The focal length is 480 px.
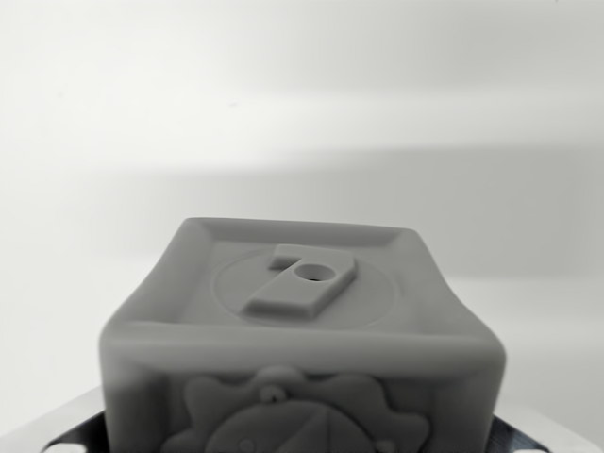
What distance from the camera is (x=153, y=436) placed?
0.243 ft

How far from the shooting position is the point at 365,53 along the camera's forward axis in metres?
0.190

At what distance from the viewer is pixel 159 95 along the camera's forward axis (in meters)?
0.196

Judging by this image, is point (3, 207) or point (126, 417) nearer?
point (126, 417)

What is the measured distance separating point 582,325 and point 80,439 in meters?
0.218

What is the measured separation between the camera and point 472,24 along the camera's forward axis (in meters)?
0.187

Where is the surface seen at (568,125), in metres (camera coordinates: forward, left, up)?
(0.197, -0.106, 0.042)

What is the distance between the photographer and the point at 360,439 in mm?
73

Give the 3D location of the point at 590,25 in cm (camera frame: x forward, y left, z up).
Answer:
(18.6, -10.9, 7.8)

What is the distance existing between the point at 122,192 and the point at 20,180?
0.143 ft

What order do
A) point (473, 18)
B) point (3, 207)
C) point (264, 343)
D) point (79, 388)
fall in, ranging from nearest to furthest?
point (264, 343) < point (473, 18) < point (3, 207) < point (79, 388)

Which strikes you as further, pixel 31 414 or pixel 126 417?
pixel 31 414

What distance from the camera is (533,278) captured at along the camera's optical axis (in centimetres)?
21.7

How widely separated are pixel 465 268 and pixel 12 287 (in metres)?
0.207

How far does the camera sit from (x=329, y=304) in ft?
0.273

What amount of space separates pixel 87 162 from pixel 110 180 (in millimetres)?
12

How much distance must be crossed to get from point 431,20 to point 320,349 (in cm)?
16.0

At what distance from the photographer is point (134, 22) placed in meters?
0.188

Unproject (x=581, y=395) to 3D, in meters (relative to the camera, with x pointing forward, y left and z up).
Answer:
(0.233, -0.132, -0.081)

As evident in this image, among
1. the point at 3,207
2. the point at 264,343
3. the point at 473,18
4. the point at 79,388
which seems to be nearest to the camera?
the point at 264,343

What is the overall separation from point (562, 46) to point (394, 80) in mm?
66

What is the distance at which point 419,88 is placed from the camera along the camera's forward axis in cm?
19.4

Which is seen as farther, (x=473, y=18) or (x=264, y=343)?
(x=473, y=18)
